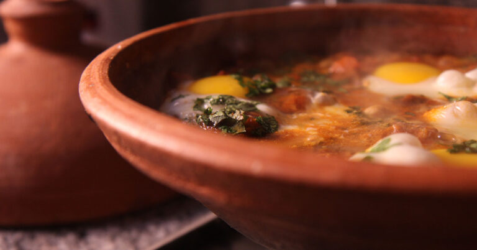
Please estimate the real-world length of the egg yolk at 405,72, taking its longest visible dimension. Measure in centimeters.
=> It's about 4.2 cm long.
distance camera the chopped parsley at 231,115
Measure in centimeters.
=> About 31.3 cm from the camera.
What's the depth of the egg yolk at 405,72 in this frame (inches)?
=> Roughly 15.9 in from the viewpoint.
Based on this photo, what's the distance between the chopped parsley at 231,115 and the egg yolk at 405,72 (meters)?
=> Roughly 0.146 m.
